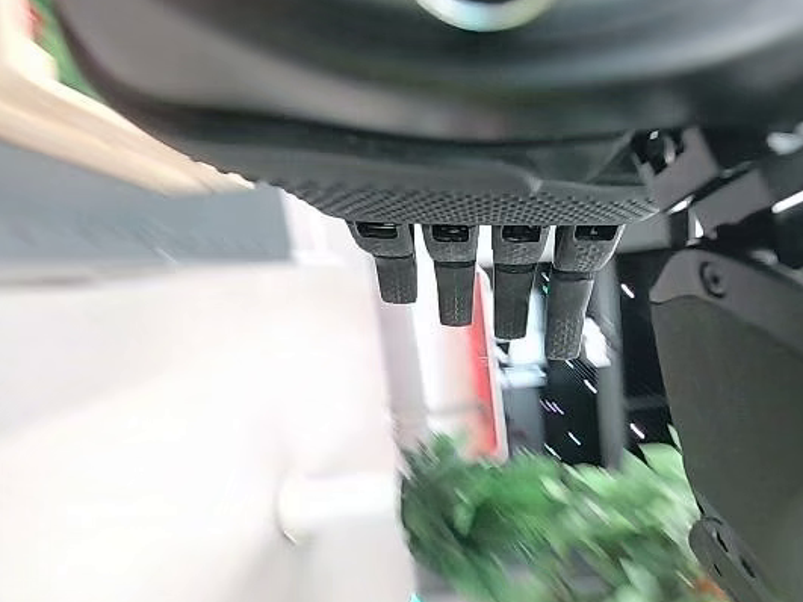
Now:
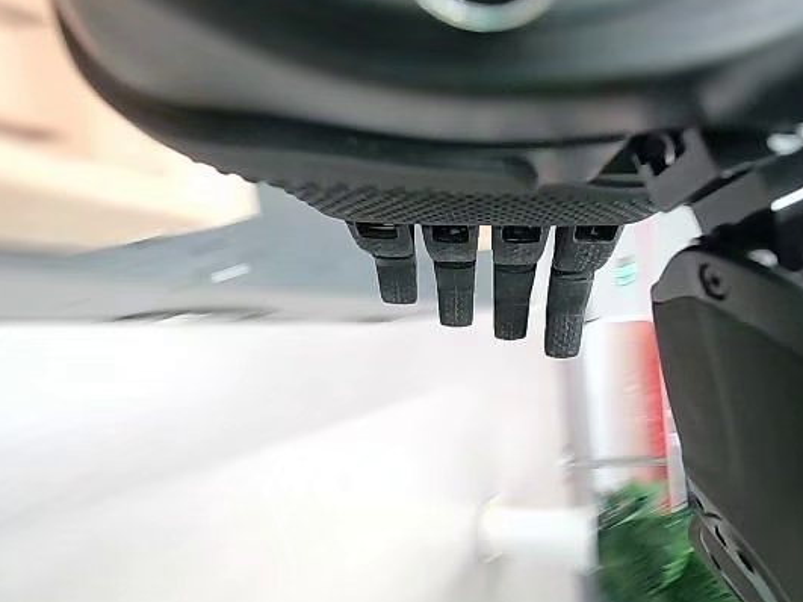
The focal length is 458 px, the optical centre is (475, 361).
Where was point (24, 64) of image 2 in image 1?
out of view
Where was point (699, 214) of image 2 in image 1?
on the gripper
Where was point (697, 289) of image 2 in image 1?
on the gripper
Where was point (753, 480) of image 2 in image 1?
on the gripper
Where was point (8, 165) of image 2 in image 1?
out of view
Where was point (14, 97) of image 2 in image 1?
out of view
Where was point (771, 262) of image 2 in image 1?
on the gripper
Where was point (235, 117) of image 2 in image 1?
on the gripper
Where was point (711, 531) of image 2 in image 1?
on the gripper
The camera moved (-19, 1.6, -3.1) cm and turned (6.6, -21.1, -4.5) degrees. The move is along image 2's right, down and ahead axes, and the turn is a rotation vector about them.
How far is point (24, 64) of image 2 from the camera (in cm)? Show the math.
In image 1: out of view, so can't triangulate
Depth: about 24.1 cm
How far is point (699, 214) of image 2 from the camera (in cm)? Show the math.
In image 1: it moves with the camera, so can't triangulate
Depth: about 6.7 cm
